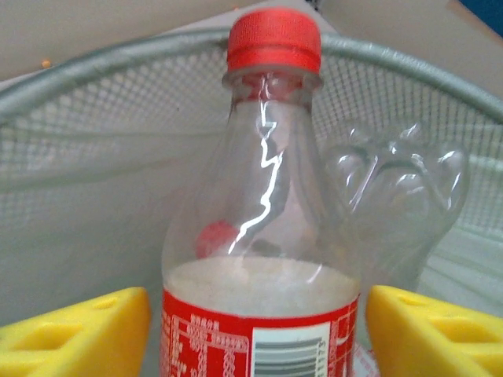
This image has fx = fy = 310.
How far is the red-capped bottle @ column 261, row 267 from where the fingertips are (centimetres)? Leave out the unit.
2
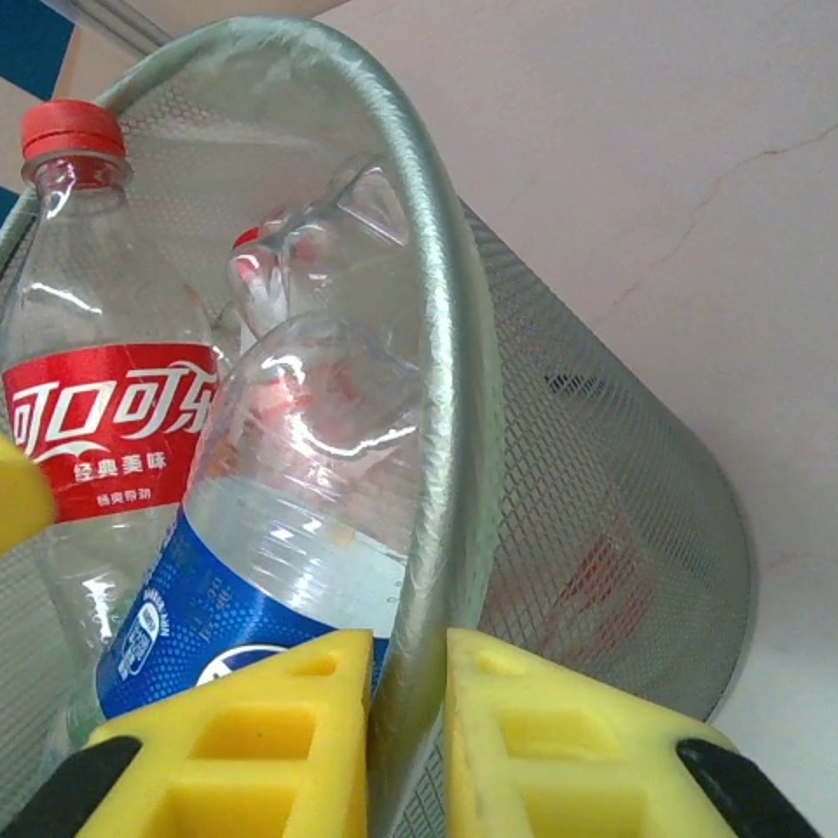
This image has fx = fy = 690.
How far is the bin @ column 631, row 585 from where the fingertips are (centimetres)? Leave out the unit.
13
